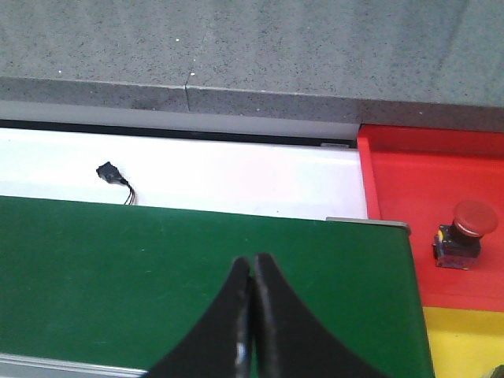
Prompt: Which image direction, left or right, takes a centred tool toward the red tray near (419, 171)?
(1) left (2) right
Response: 2

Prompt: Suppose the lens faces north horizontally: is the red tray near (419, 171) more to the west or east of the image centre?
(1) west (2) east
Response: 2

